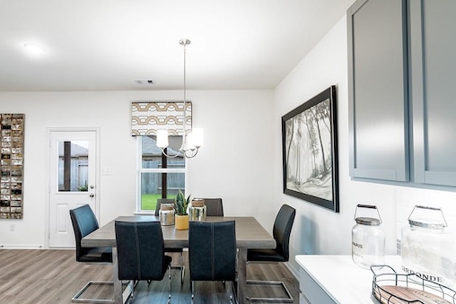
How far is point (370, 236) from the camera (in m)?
1.415
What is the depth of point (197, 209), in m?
2.842
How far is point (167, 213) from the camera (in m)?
2.901
